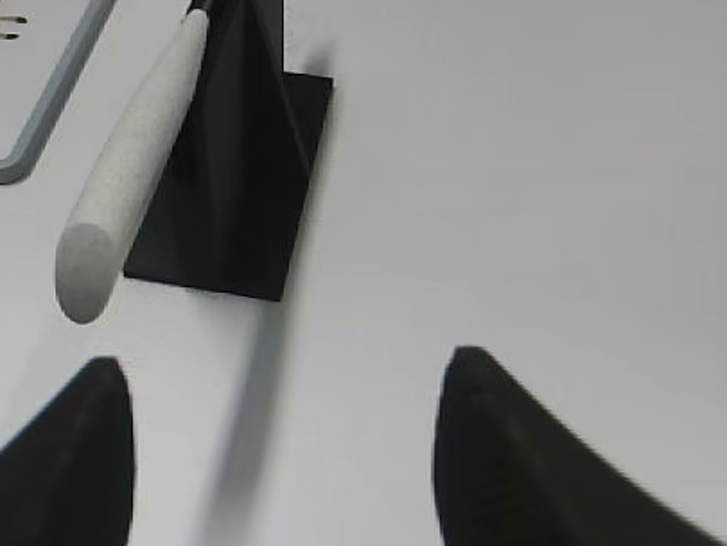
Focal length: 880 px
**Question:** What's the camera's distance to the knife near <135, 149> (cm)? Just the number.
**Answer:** 27.0

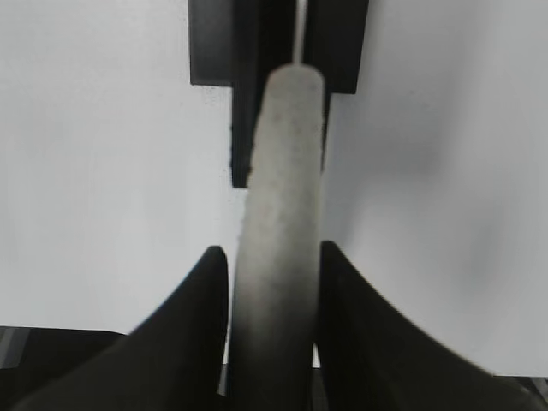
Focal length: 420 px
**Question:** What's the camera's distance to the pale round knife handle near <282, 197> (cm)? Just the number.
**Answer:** 7.8

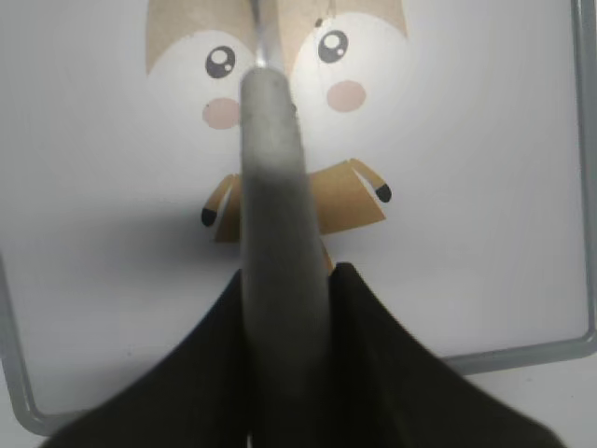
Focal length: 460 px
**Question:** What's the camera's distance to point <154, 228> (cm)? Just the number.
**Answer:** 16.2

